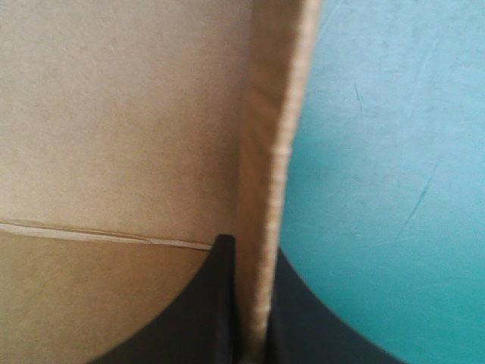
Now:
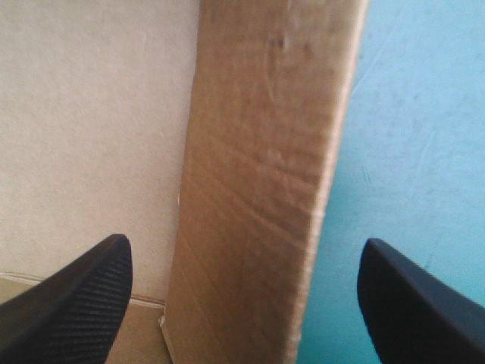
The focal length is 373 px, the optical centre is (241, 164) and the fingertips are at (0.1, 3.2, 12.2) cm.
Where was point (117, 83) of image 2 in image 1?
out of view
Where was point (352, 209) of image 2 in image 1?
[343, 132]
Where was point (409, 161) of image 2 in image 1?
[407, 76]
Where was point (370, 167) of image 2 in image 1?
[364, 84]
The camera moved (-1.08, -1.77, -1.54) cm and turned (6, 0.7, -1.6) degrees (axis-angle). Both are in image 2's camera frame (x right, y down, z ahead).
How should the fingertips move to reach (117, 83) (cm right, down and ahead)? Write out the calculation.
Match in image 1: out of view, so can't triangulate
Estimated depth ≈ 18.7 cm
Right of the camera = (x − centre x) × depth / focal length = (117 − 241) × 18.7 / 373 = -6.2 cm
Down from the camera = (y − centre y) × depth / focal length = (83 − 164) × 18.7 / 373 = -4.1 cm
From the fingertips = (right, down, depth) − fingertips = (-6.2, -4.1, 18.7) − (0.1, 3.2, 12.2) = (-6.3, -7.3, 6.5) cm
Would closing now pinch that exact spot? no
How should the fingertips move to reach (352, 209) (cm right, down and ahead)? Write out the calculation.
Match in image 1: (343, 132)
Lens distortion: small
Corrected for the turn = (343, 132) rotated by (-6, -0.7, 1.6) degrees = (338, 174)
Parallax in y = 174 − 209 = -35 px
Pixels from centre = 174 − 164 = 10 px
Depth = (focal length × move down − pixels from centre × move ahead) / parallax = (373 × (-1.77) − 10 × (-1.54)) / (-35) = (-660.21 − (-15.4)) / (-35) = -644.81 / (-35) = 18.4 cm
Right of the camera = (x − centre x) × depth / focal length = (352 − 241) × 18.4 / 373 = 5.5 cm
Down from the camera = (y − centre y) × depth / focal length = (209 − 164) × 18.4 / 373 = 2.2 cm
From the fingertips = (right, down, depth) − fingertips = (5.5, 2.2, 18.4) − (0.1, 3.2, 12.2) = (5.4, -1.0, 6.2) cm
Would closing now pinch that exact spot? no
